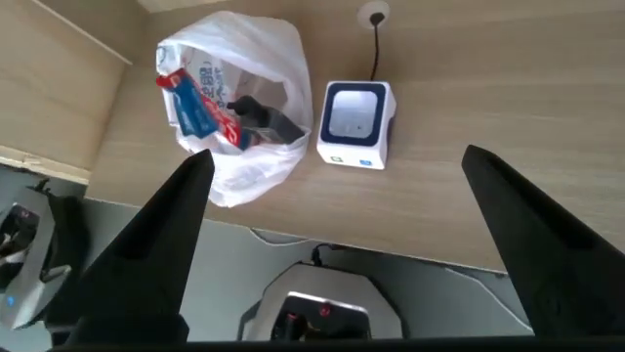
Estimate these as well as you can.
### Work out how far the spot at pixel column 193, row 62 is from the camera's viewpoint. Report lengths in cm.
58.9

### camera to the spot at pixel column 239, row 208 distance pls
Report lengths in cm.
54.6

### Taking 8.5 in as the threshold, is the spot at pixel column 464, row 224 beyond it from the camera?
Yes

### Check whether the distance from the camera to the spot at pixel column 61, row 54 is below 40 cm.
No

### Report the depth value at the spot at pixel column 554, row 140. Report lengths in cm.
41.1

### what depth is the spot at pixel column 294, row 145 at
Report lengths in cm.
48.8

